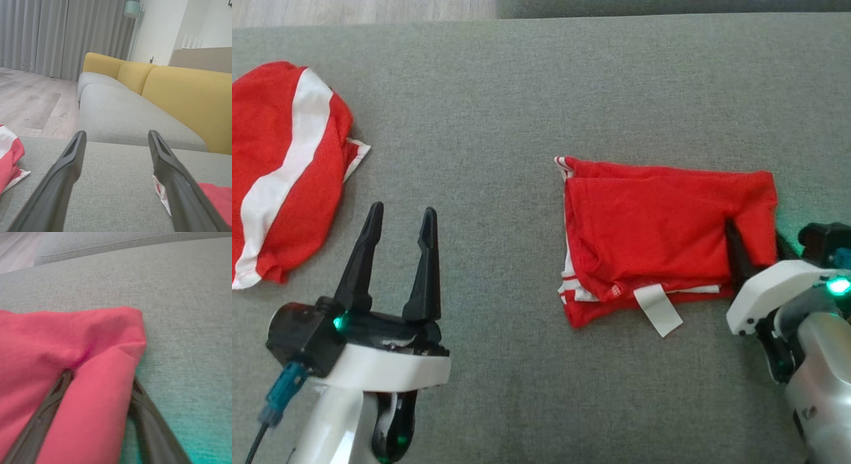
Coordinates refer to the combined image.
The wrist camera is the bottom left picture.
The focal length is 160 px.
Measured from the camera, the surface at (67, 249) is 388 mm away.
Of the surface at (20, 376) and the surface at (168, 333), the more remote from the camera is the surface at (168, 333).
The distance from the camera to the surface at (2, 440) is 63 mm.
